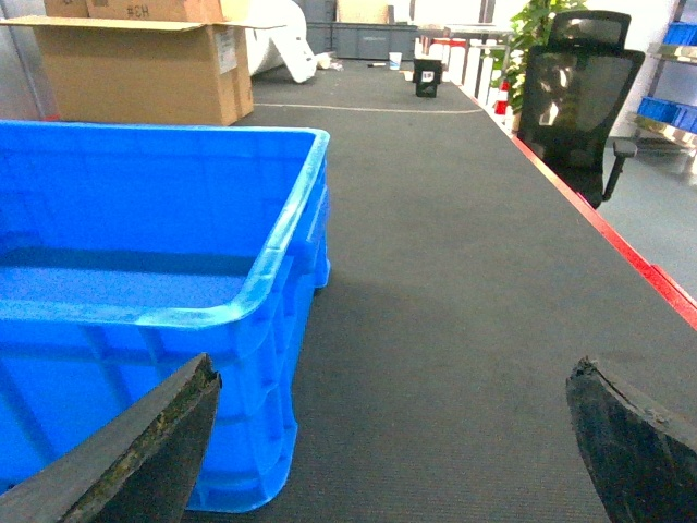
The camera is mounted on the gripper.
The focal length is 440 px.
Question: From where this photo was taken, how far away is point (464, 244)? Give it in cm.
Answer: roughly 63.4 centimeters

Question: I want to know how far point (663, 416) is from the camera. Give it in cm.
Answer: roughly 7.8 centimeters

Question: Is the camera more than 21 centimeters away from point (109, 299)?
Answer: yes

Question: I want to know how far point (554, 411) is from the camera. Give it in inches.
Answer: roughly 14.4 inches

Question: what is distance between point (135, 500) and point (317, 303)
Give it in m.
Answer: roughly 0.418 meters

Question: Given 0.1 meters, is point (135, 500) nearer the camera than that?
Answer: yes

